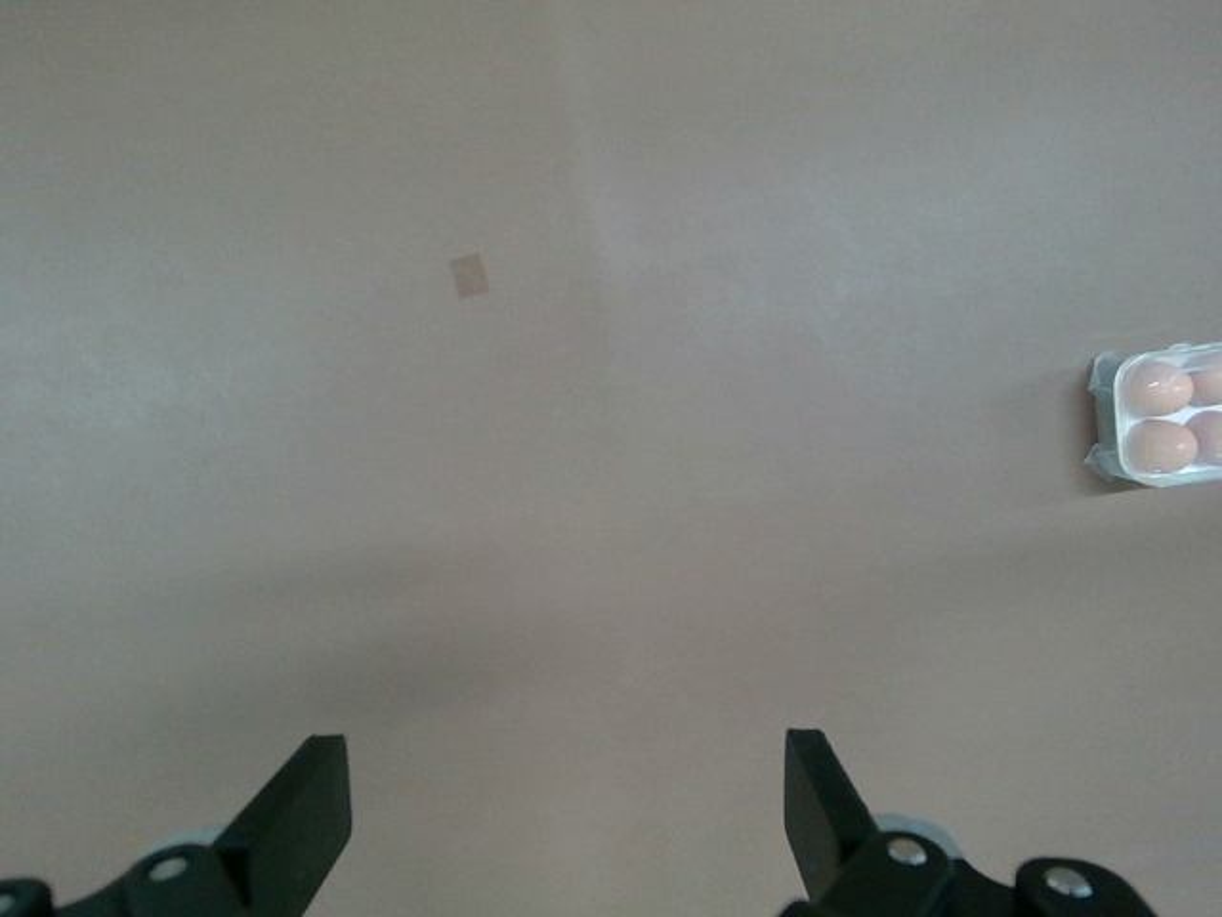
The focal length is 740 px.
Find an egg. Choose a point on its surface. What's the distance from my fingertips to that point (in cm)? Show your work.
Where the fingertips would meet: at (570, 746), depth: about 16.4 cm
Egg: at (1159, 447), depth: about 54.5 cm
Forward = object depth - fingertip depth = 54.5 - 16.4 = 38.1 cm
Right of the fingertips: about 41.4 cm
Down from the fingertips: about -7.6 cm
Total distance = sqrt(forward^2 + right^2 + down^2) = sqrt(38.1^2 + 41.4^2 + (-7.6)^2) = 56.8 cm
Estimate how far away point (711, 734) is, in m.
0.602
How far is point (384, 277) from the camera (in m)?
0.555
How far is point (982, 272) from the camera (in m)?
0.574
